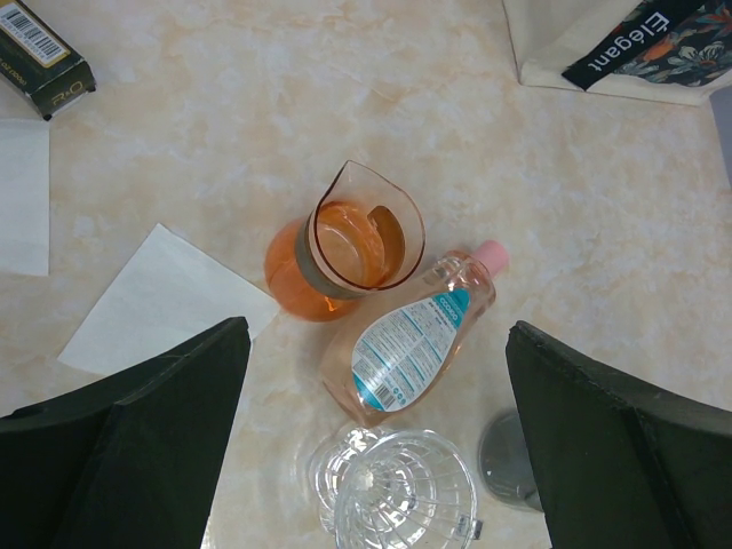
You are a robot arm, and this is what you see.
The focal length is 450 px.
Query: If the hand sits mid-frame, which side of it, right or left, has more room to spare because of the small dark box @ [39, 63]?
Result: right
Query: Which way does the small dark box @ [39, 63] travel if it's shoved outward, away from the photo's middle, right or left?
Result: left
